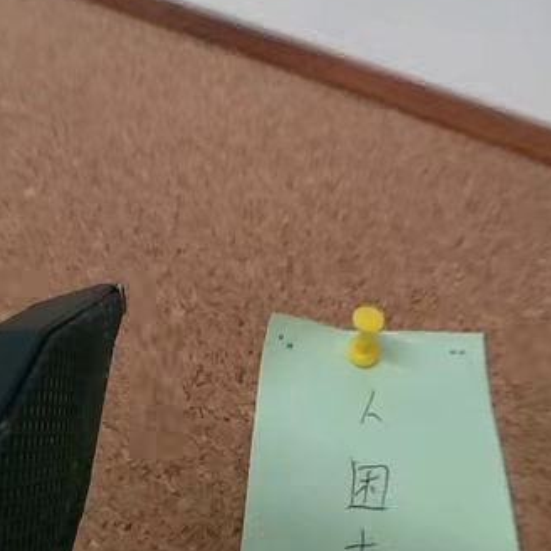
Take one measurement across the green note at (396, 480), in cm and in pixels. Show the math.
Physical span: about 5.1 cm
Edges: (249, 480), (506, 480)
Apparent span = 506 - 249 = 257 px
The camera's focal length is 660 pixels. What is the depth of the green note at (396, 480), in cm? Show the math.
Depth = focal length * physical span / apparent span = 660 * 5.1 / 257 = 13.1 cm
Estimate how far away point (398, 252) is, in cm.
17.4
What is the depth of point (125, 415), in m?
0.14
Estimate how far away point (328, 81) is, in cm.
22.9
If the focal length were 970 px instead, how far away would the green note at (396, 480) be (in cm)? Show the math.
Depth = focal length * physical span / apparent span = 970 * 5.1 / 257 = 19.2 cm
